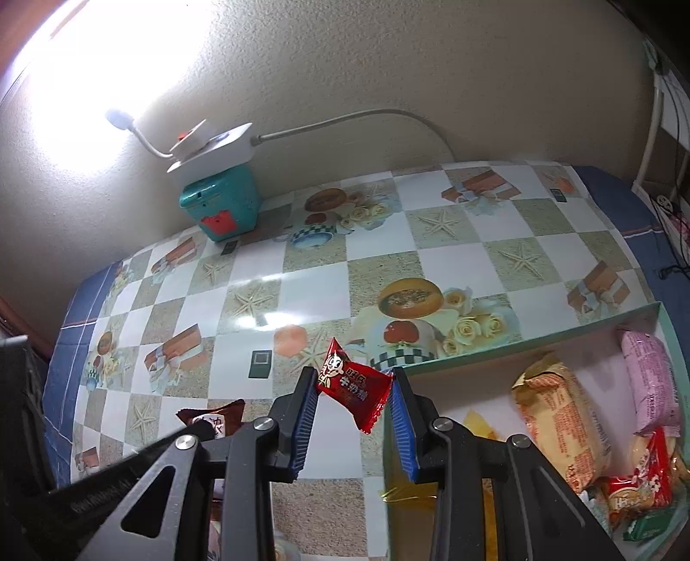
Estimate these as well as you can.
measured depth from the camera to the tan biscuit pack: 102 millimetres
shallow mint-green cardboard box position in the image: (509, 345)
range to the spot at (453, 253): 227 millimetres
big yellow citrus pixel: not in view
